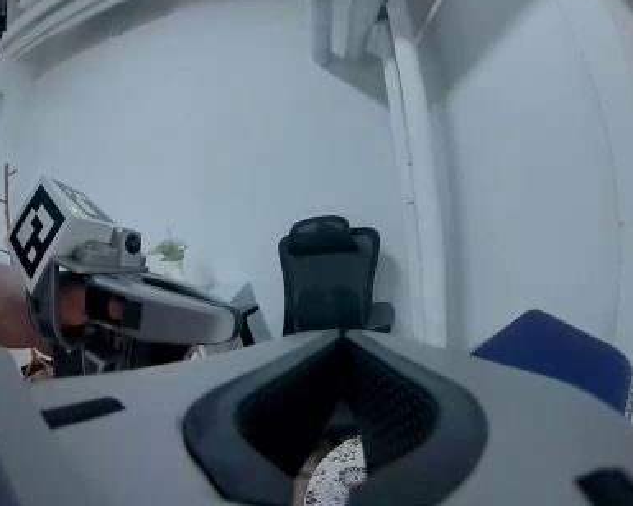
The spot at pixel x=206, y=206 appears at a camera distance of one hundred thirty-seven centimetres.
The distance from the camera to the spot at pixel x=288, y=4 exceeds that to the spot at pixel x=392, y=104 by twenty-two centimetres.
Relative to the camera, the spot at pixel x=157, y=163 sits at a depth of one hundred thirty-five centimetres.
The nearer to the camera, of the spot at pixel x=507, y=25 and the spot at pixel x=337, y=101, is the spot at pixel x=507, y=25.
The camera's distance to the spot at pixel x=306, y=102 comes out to one hundred twenty-six centimetres.
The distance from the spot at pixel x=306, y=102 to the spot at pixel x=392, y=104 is fifty-five centimetres.
